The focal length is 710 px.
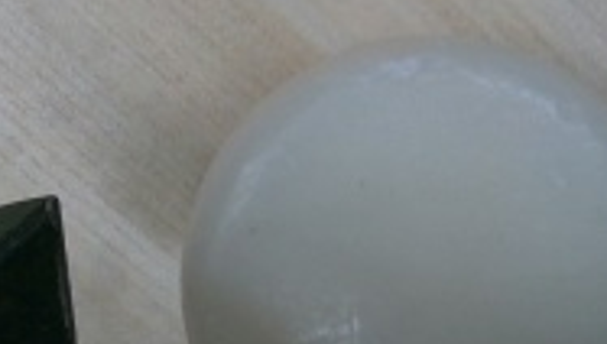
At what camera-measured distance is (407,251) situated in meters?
0.088

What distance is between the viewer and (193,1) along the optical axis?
0.121 meters

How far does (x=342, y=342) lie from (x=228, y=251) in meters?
0.019

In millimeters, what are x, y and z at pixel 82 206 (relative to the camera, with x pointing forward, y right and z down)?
(130, -40, 6)

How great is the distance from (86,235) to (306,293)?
0.057 m

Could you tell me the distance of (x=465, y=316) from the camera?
89mm

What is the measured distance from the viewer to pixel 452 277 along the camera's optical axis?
0.289 feet

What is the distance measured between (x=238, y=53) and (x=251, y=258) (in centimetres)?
4.4

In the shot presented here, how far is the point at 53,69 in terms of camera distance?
4.94 inches

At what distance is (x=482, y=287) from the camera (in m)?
0.088

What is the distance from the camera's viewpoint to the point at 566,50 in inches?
4.61

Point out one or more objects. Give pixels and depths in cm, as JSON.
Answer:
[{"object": "cream-white ball", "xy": [436, 280], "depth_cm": 8.8}]

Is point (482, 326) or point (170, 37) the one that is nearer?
point (482, 326)

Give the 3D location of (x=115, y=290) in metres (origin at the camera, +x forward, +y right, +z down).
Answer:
(0.133, -0.035, 0.022)

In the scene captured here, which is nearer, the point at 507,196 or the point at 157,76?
the point at 507,196

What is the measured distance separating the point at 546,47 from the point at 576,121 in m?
0.035

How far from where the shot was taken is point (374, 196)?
88mm
